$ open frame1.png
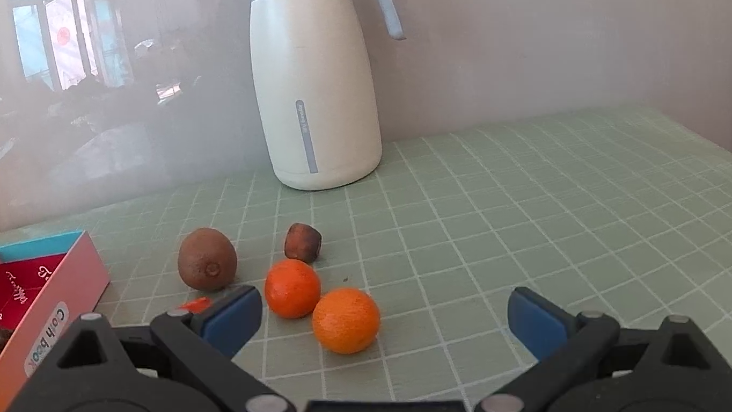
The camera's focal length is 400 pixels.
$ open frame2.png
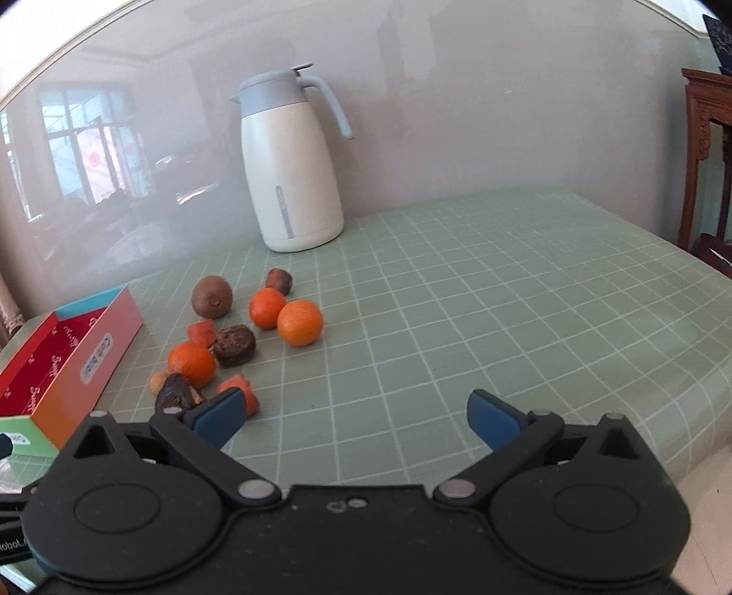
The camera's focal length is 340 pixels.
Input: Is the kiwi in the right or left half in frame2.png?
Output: Left.
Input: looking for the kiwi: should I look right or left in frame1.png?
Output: Left.
